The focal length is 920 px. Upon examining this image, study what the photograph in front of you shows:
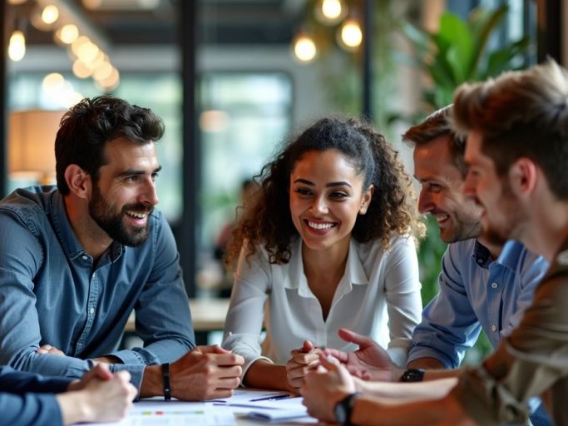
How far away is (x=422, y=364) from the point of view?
2475 mm

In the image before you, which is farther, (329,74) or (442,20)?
(329,74)

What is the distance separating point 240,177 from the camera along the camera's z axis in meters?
13.0

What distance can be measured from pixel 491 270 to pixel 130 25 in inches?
408

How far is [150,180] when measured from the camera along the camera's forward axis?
104 inches

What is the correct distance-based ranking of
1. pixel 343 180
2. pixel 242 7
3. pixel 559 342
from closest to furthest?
pixel 559 342
pixel 343 180
pixel 242 7

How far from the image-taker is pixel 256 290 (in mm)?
2752

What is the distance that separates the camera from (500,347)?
1637 mm

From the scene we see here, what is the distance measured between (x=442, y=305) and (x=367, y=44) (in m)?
3.48

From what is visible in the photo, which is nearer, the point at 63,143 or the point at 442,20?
the point at 63,143

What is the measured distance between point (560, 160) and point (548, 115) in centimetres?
8

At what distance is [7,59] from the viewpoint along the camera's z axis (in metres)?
5.91

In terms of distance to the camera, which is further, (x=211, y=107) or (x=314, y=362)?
(x=211, y=107)

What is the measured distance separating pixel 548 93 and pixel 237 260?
5.02ft

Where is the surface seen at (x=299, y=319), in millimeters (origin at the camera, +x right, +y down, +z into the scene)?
(47, 323, 2794)

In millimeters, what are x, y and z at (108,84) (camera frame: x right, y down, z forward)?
(-2294, -1681, 11963)

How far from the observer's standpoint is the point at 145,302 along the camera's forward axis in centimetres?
275

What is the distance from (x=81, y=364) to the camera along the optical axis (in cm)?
220

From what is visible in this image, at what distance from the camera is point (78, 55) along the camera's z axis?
30.7ft

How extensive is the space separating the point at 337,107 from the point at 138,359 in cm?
692

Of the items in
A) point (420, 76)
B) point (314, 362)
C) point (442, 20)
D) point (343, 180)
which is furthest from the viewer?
point (420, 76)

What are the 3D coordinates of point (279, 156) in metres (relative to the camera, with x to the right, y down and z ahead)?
(-0.02, -0.18, 2.91)

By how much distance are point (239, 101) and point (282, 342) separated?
34.3ft
